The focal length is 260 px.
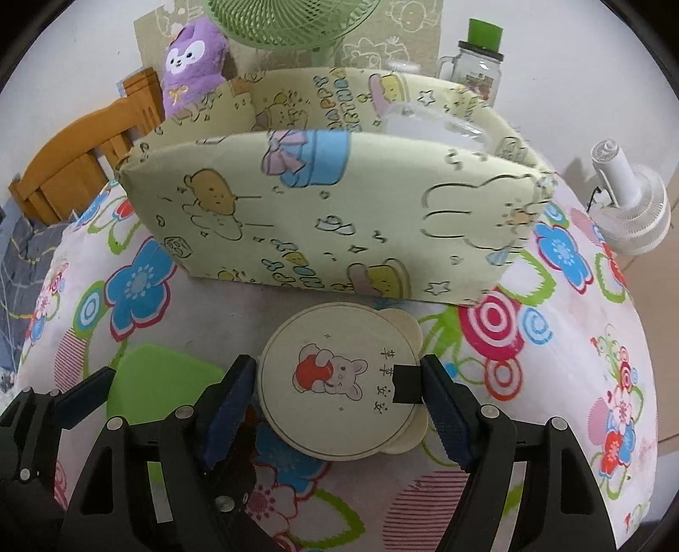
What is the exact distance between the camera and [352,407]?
0.338 ft

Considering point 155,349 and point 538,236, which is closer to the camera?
point 155,349

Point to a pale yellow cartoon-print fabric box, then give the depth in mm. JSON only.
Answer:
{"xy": [331, 212], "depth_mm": 95}

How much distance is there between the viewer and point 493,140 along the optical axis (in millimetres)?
107

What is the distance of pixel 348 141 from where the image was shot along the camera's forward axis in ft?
0.233

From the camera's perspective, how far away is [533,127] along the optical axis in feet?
1.292

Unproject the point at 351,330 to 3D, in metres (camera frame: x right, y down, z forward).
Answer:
(0.006, 0.019, 0.120)

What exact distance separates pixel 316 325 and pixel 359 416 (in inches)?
1.83

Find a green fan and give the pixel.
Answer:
(288, 21)

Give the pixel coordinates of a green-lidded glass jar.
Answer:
[475,63]

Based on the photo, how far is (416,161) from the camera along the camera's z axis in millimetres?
72

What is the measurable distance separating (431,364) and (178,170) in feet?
0.425

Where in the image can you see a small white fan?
(627, 204)

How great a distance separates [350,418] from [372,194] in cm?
8.8

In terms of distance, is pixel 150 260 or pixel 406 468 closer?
pixel 406 468

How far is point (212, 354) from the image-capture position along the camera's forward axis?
0.138 m

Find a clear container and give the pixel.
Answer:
(429,123)

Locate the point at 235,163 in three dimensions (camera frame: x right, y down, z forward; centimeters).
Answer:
(-3.5, -4.3, 7.7)

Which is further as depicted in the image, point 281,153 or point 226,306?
point 226,306

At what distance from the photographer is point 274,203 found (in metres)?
0.093

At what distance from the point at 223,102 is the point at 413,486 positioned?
277 mm

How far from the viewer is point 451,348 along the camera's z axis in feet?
0.452
